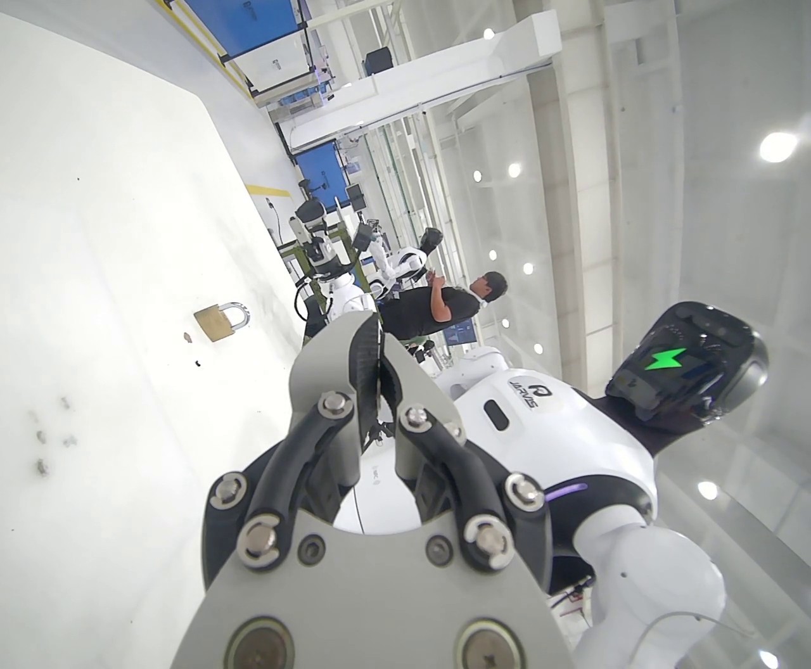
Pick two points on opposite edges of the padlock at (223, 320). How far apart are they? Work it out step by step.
True size ≈ 4.3 cm
Edge pixels: (217, 304), (230, 335)
Apparent size = √((230 − 217)² + (335 − 304)²) = 34 px
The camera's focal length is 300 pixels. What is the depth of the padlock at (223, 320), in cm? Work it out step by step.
Distance from the camera = focal length × true size / apparent size = 300 × 4.3 / 34 = 37.9 cm
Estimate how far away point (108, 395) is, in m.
0.23
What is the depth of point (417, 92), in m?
3.72
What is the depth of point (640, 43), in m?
2.33
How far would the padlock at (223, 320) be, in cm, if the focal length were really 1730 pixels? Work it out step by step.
Distance from the camera = focal length × true size / apparent size = 1730 × 4.3 / 34 = 218.8 cm
